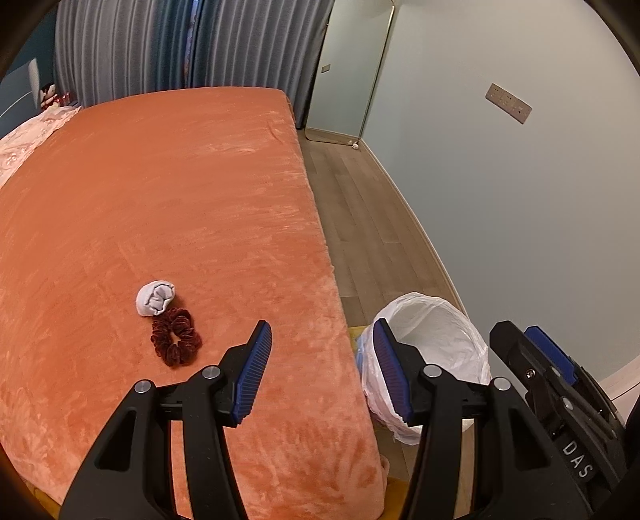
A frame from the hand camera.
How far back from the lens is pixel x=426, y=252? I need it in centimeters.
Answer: 126.2
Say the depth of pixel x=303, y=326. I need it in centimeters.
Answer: 36.3
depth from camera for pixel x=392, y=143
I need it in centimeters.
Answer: 152.8
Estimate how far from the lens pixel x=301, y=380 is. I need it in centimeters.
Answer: 30.9
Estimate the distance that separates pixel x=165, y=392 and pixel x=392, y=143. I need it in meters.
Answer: 1.785
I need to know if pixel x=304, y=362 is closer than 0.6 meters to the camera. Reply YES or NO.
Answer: YES
